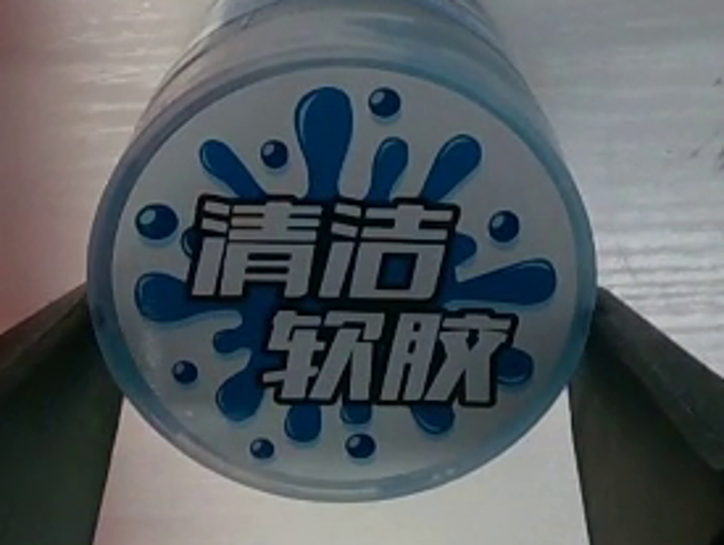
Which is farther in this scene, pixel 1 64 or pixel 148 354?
pixel 1 64

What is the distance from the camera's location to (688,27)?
0.601 feet

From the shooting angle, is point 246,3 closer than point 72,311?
No

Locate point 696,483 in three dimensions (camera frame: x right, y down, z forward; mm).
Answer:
(27, 17, 85)

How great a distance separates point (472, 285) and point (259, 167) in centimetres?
2.9

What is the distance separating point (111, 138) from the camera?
19.3cm

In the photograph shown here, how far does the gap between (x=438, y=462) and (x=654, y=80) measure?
9.0 cm

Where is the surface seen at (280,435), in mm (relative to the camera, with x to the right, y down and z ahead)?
(-10, 20, 134)

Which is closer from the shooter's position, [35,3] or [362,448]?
[362,448]

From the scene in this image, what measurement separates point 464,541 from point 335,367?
0.12m

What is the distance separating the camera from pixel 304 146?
0.12m

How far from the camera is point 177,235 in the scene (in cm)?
12.3

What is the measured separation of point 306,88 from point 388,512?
0.14 meters

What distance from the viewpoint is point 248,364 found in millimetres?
130

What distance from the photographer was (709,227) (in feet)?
0.66

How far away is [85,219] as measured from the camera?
0.658 ft

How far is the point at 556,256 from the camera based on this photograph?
124 mm

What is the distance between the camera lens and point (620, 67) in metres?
0.19

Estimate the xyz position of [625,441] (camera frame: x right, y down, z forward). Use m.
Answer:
(0.028, 0.018, 0.110)

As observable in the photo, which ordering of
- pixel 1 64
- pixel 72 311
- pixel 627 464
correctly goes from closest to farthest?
pixel 627 464, pixel 72 311, pixel 1 64

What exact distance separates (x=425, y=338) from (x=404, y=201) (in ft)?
0.06

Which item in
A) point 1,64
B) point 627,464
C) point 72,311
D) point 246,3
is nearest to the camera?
point 627,464

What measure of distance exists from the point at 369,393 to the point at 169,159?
0.126ft
